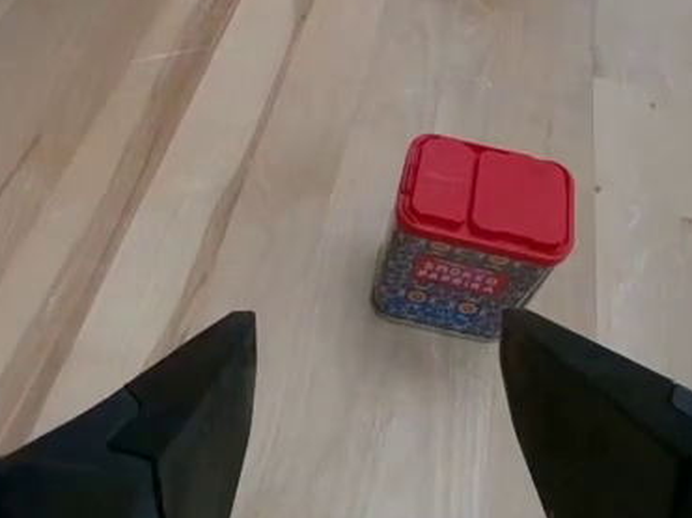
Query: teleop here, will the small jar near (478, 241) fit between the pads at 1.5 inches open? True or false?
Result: false
